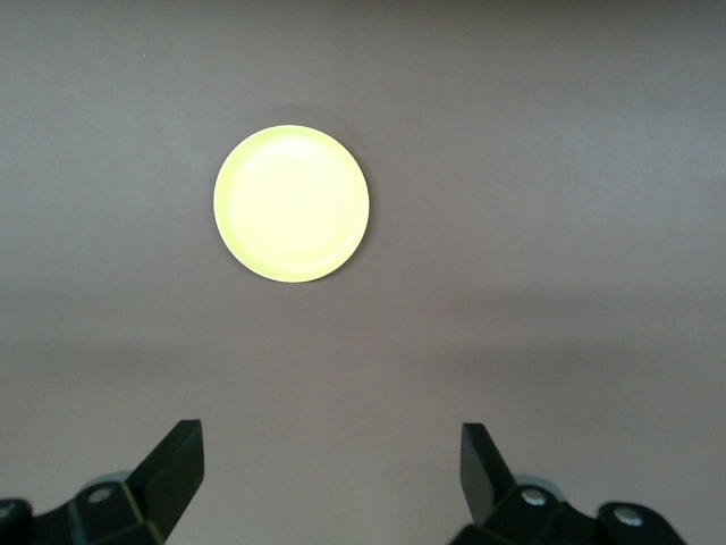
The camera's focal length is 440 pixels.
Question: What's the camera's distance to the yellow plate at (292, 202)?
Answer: 534 mm

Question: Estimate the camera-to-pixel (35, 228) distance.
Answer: 545 mm

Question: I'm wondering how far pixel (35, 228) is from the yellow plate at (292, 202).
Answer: 326 mm

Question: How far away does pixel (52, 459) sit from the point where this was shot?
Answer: 592 mm

